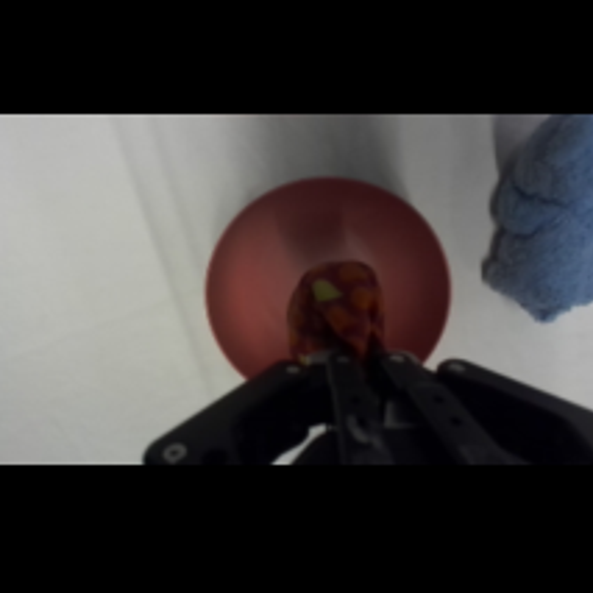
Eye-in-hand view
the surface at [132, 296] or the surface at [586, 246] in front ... surface at [586, 246]
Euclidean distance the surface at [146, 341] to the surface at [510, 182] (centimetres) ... 33
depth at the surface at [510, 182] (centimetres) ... 25
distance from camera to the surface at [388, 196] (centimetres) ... 22
